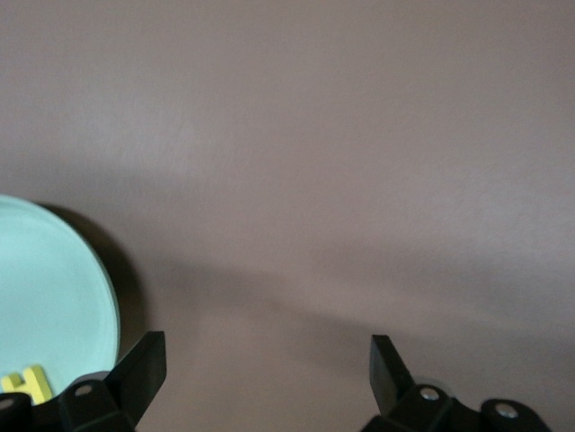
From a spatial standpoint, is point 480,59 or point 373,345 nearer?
point 373,345

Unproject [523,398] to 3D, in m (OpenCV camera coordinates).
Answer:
(0.184, 0.140, 0.272)

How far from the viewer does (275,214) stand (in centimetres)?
27.3

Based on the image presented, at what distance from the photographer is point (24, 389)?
0.278 metres

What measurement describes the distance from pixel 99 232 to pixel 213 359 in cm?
13.8

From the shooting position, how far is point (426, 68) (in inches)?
10.33

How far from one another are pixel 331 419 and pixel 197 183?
21.8 cm

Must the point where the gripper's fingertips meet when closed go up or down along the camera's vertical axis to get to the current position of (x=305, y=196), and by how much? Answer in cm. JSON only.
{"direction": "up", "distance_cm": 8.0}

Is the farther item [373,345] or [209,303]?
[209,303]

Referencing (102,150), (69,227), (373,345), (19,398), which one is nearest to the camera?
(19,398)

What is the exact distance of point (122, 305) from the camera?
28.1 centimetres

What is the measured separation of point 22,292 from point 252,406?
0.687 ft

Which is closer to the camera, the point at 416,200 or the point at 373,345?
the point at 373,345

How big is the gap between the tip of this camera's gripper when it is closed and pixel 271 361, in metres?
0.125

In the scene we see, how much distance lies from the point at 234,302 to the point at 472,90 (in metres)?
0.246

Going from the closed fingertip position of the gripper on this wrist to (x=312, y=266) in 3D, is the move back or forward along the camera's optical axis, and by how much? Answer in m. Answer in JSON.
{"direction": "forward", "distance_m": 0.109}

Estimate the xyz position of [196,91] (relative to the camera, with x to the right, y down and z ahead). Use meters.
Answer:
(-0.073, -0.100, 0.271)

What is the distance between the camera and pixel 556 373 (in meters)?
0.270

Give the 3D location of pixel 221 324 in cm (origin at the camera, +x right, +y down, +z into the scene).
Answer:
(-5.5, 8.4, 27.9)

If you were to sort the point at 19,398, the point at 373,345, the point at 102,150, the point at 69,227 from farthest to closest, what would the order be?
the point at 102,150, the point at 69,227, the point at 373,345, the point at 19,398

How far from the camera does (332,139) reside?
26.8 centimetres

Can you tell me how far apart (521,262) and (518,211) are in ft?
0.128

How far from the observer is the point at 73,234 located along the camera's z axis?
25.1 cm

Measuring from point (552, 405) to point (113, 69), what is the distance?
17.12 inches

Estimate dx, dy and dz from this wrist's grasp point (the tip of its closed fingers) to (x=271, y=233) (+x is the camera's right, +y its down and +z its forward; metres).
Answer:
(-0.004, -0.052, 0.110)

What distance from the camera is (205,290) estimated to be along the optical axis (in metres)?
0.278

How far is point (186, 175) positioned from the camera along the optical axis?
27.5cm
